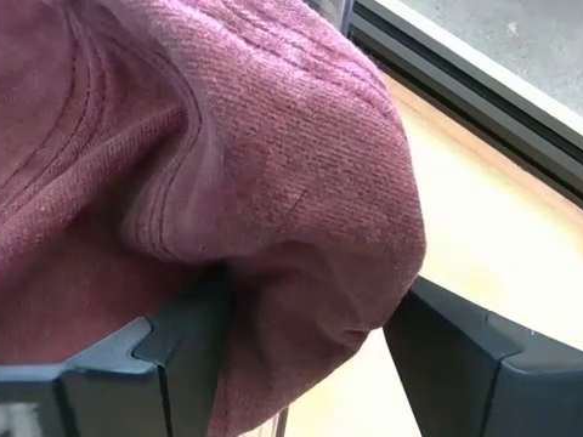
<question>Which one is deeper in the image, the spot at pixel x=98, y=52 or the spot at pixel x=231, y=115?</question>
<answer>The spot at pixel x=98, y=52</answer>
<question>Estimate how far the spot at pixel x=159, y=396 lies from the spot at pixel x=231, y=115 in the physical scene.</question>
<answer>4.7 centimetres</answer>
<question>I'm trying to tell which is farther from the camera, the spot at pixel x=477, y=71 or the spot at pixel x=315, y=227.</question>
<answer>The spot at pixel x=477, y=71</answer>
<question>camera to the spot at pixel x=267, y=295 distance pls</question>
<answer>9.0 centimetres</answer>
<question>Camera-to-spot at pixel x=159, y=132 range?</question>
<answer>9.6 centimetres</answer>
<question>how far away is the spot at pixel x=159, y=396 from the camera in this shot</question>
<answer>5.7 centimetres</answer>
